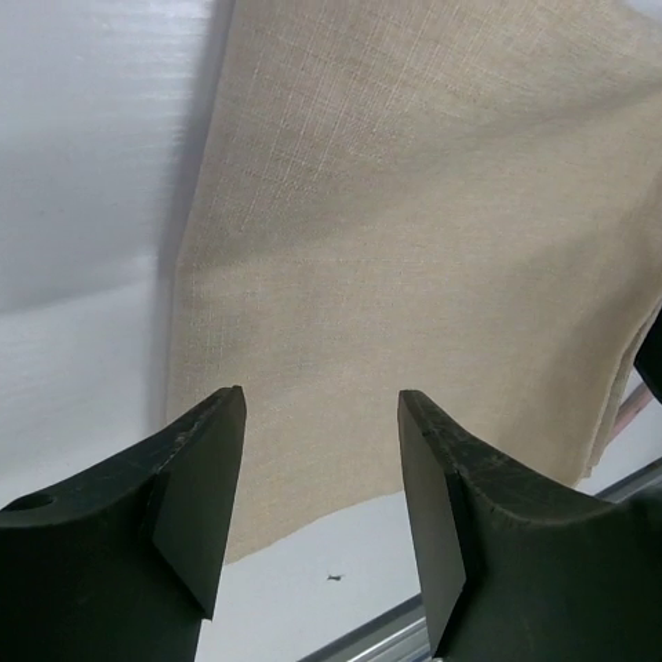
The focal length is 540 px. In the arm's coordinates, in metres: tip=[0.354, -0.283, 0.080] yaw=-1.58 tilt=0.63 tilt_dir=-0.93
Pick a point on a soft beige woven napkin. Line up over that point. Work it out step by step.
Soft beige woven napkin: at (455, 199)
Spot straight below the gripper: (238, 309)
Gap right in the picture ≈ 0.099 m
Gap up in the picture ≈ 0.026 m
Picture right, in the arm's axes = (cos(yaw), sin(yaw)) = (cos(-1.58), sin(-1.58)) = (-0.009, -1.000)
Picture up, in the arm's axes = (-sin(yaw), cos(yaw)) = (1.000, -0.009)
Move = gap right · picture right + gap up · picture up = 0.099 · (-0.009, -1.000) + 0.026 · (1.000, -0.009) = (0.025, -0.099) m
Goal = tip + move = (0.354, -0.283) + (0.025, -0.099) = (0.379, -0.382) m
Distance to move = √(0.025² + (-0.099)²) = 0.102 m
Lined up already (within 0.02 m)? 0.102 ≥ 0.02, so no
